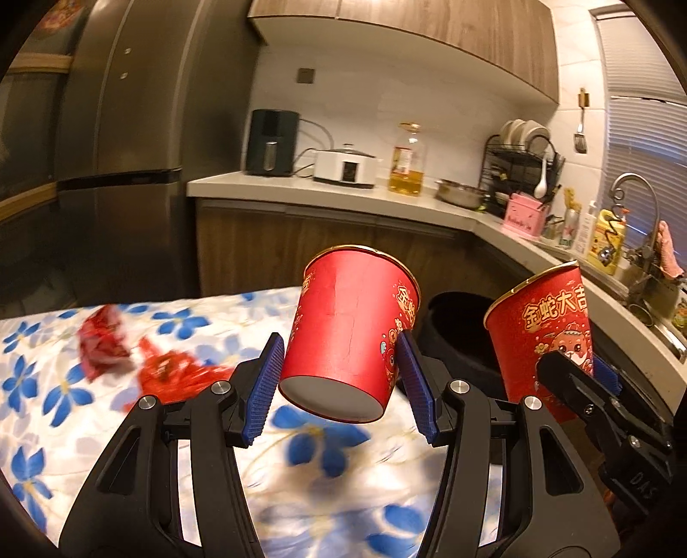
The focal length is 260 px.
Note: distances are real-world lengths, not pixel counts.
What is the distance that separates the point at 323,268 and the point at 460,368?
0.227 metres

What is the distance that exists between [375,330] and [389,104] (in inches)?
53.95

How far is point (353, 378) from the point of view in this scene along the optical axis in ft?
0.322

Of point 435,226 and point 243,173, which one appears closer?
point 435,226

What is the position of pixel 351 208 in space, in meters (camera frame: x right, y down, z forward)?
(0.034, -0.197, 0.788)

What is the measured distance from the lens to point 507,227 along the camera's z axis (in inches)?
31.88

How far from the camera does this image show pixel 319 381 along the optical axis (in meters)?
0.099

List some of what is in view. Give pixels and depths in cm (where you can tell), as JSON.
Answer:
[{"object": "steel fridge", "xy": [120, 141]}, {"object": "oil bottle", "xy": [405, 165], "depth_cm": 105.2}, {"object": "red paper cup", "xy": [348, 331], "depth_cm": 11.2}, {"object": "faucet", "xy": [656, 208]}, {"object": "wooden kitchen counter", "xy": [343, 201], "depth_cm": 77.8}, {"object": "white cooker", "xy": [345, 167], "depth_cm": 95.7}]

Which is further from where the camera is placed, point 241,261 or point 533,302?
point 241,261

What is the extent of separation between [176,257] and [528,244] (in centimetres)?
107.5

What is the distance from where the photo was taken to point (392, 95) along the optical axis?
1108 millimetres

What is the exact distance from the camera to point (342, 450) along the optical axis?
217mm

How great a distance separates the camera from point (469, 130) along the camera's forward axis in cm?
118.0

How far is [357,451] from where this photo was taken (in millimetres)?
219

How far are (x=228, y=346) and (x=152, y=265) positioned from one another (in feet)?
2.024

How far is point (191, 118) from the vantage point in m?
0.621

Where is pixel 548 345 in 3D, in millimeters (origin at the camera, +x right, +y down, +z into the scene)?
(106, 37, 99)

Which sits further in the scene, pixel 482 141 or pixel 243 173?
pixel 482 141
